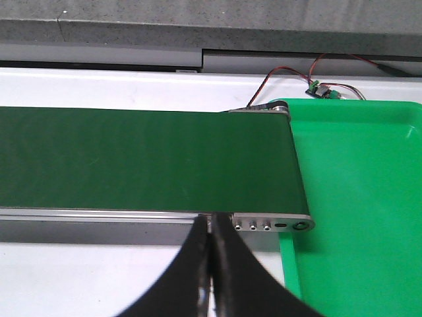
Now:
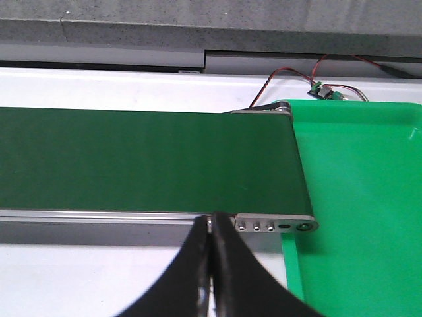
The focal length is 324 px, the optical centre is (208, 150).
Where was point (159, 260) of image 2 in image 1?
[158, 260]
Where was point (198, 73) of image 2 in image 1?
[195, 72]
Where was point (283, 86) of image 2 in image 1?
[280, 85]
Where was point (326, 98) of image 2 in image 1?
[324, 96]
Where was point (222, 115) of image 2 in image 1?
[220, 114]
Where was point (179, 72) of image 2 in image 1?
[177, 71]
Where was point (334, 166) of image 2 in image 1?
[332, 165]
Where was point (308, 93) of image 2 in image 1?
[305, 92]
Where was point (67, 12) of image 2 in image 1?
[64, 11]
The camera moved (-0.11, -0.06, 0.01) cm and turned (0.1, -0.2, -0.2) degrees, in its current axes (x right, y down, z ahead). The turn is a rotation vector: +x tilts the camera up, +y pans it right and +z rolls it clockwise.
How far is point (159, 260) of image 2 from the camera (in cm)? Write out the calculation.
Same point in image 1: (158, 260)
Lens distortion: small
Corrected for the turn = (158, 260) rotated by (-0.1, 0.2, 0.2) degrees = (159, 260)
Disparity in x = 159 - 159 = 0 px, too small to triangulate
Depth ≈ 35.3 cm
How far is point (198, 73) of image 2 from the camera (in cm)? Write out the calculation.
Same point in image 1: (195, 72)
Lens distortion: small
Corrected for the turn = (195, 72) rotated by (-0.1, 0.2, 0.2) degrees = (196, 73)
Disparity in x = 196 - 198 = -2 px, too small to triangulate
Depth ≈ 58.5 cm
